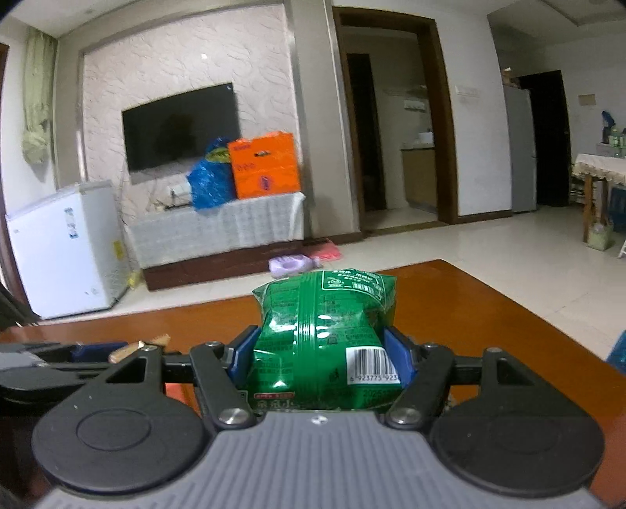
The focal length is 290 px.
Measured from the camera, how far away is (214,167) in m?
1.72

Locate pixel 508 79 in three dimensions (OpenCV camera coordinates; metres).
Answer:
(2.101, -1.982, 2.245)

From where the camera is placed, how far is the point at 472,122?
7.643 feet

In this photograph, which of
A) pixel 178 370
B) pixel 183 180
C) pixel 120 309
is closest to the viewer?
pixel 178 370

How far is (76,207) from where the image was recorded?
4.493ft

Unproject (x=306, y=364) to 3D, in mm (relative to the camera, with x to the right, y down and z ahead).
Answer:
(-4, 42, 114)

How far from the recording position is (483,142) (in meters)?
2.41

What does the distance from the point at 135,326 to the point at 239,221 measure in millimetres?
1438

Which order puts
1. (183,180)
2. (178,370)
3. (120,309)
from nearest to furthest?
(178,370) < (120,309) < (183,180)

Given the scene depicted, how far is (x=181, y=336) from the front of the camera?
42.8 cm

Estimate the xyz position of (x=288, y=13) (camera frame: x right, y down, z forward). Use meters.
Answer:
(-0.241, -2.017, 1.758)

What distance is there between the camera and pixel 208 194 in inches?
68.82

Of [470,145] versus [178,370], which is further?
[470,145]

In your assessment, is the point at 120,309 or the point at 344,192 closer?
the point at 120,309

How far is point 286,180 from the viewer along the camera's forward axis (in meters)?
1.82

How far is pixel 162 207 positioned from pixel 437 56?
2.79 metres

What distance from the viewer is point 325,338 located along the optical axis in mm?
119

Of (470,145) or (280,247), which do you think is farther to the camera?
(470,145)

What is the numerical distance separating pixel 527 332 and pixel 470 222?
263.8cm

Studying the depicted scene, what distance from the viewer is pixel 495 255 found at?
1.77 m

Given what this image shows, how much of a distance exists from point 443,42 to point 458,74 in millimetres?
366

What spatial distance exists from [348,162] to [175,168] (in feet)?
4.55

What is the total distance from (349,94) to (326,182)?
0.76m
